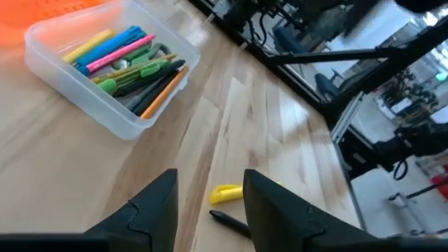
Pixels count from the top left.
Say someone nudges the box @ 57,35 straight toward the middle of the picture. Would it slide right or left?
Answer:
right
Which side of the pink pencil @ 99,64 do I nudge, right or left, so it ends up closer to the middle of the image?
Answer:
left
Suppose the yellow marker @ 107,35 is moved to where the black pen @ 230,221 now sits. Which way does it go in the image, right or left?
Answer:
right
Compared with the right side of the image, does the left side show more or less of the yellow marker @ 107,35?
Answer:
more
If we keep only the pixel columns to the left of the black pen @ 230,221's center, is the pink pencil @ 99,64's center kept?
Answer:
yes
